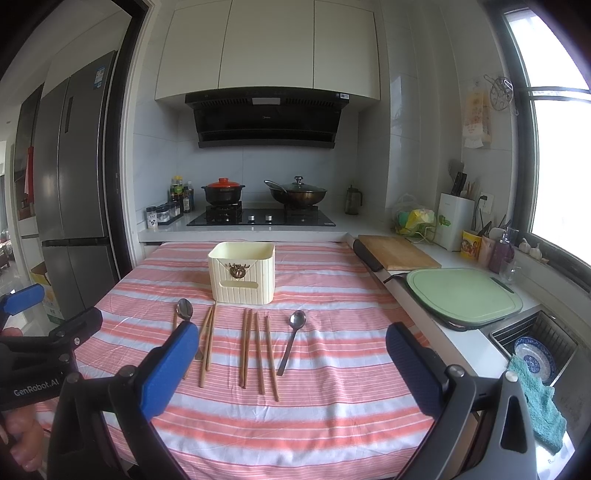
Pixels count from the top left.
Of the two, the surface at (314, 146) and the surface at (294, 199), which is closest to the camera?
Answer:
surface at (294, 199)
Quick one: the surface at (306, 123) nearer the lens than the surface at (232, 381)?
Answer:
no
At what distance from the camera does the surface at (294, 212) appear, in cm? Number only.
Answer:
121
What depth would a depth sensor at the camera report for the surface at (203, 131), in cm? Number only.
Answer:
117
